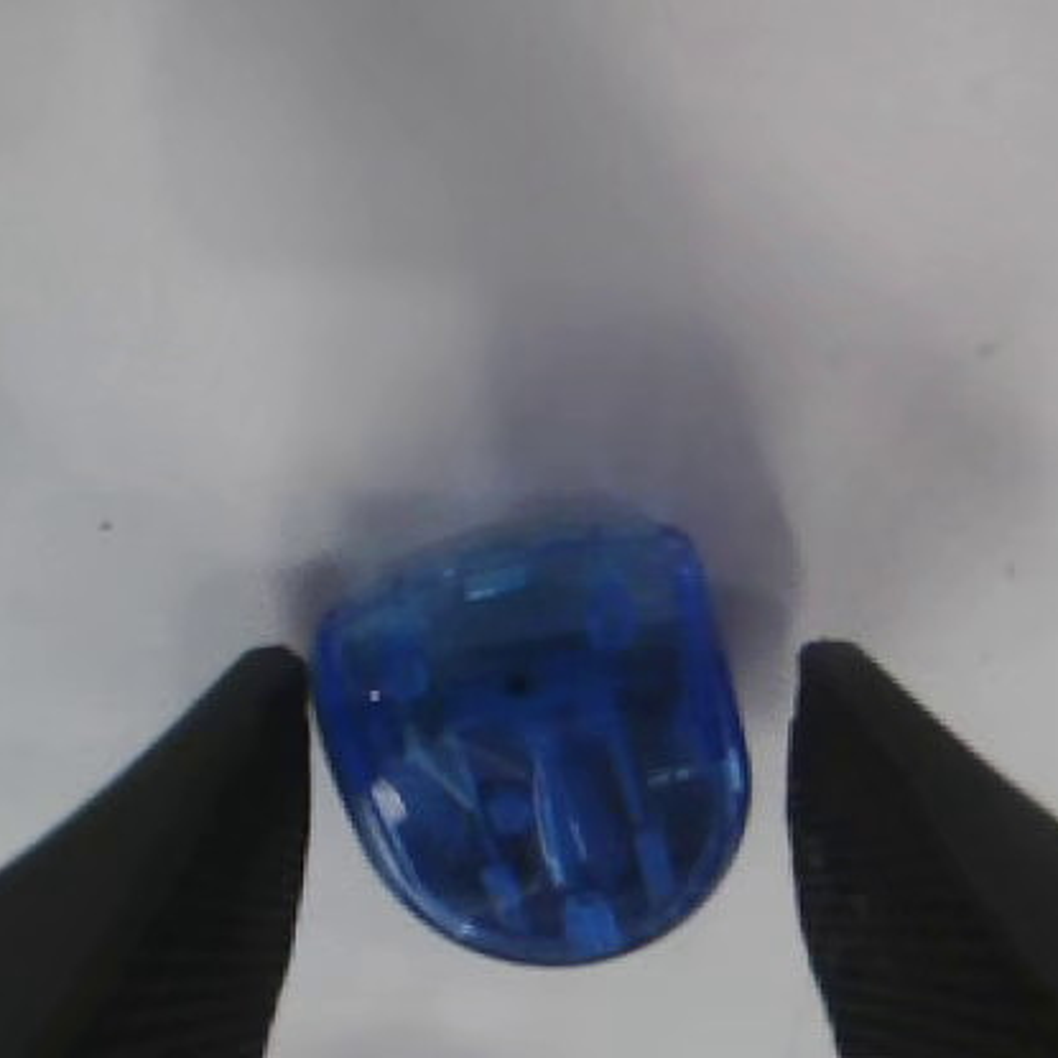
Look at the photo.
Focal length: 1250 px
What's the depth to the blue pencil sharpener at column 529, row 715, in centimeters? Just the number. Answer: 10.9
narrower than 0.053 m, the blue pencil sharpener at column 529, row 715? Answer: Yes.
